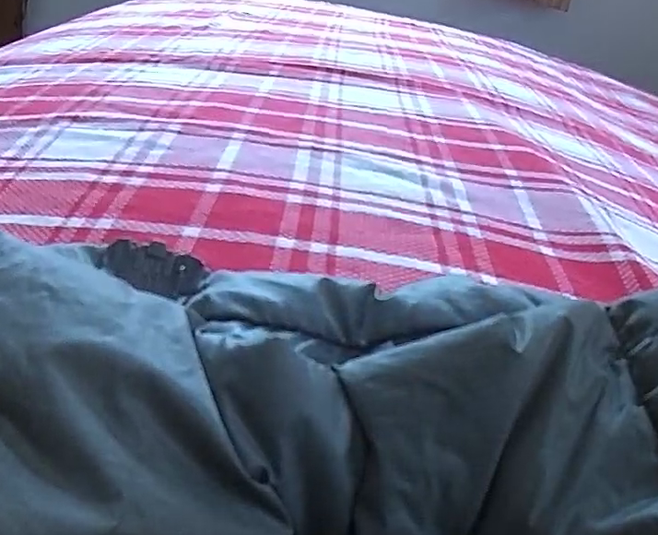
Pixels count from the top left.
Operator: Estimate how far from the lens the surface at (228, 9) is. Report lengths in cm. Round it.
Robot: 86 cm.
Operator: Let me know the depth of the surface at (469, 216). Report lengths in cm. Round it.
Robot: 29 cm.
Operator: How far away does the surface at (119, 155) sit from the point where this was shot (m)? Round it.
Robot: 0.29 m.
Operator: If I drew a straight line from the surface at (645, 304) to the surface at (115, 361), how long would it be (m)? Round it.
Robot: 0.13 m.
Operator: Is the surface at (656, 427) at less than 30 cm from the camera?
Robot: Yes.
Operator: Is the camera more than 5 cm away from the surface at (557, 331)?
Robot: Yes.
